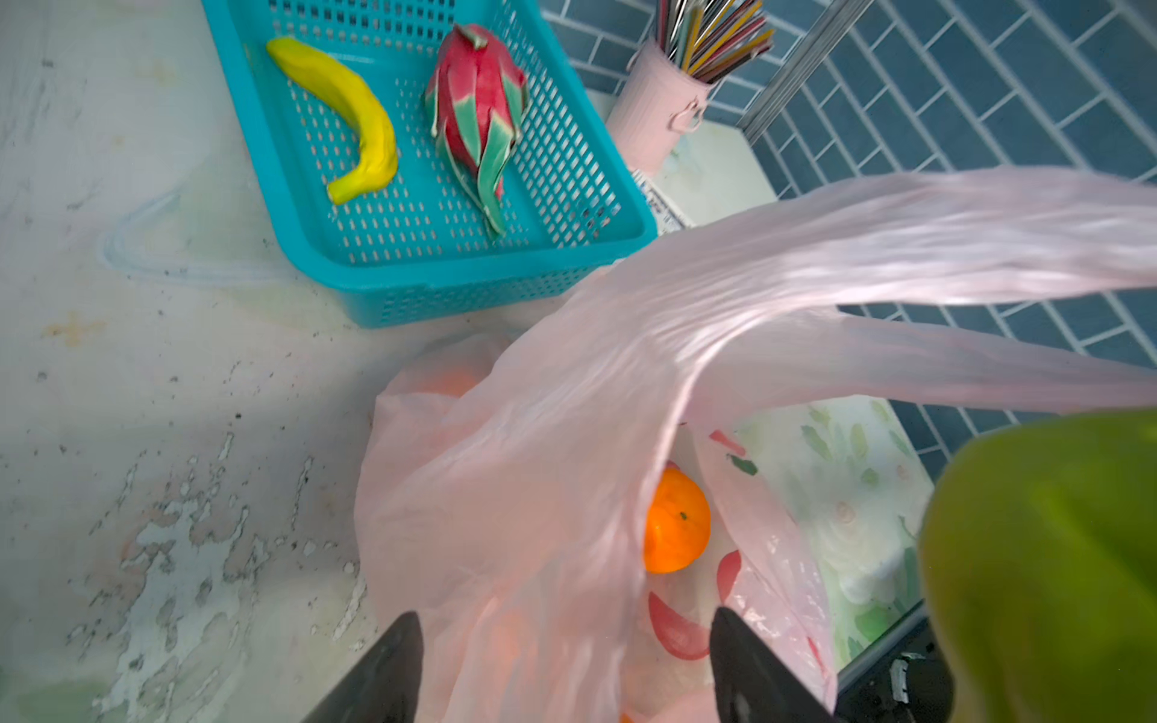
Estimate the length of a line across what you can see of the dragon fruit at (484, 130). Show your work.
True span ≈ 8.1 cm
Endpoints: (430, 120), (520, 137)
Apparent span = √((520 − 430)² + (137 − 120)²) = 92 px
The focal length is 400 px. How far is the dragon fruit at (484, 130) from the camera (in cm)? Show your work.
Distance = focal length × true span ÷ apparent span = 400 × 8.1 ÷ 92 = 35.2 cm
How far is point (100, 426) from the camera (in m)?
0.230
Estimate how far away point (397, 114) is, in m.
0.401
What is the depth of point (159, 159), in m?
0.297
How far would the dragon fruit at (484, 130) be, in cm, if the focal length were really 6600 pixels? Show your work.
Distance = focal length × true span ÷ apparent span = 6600 × 8.1 ÷ 92 = 581.1 cm
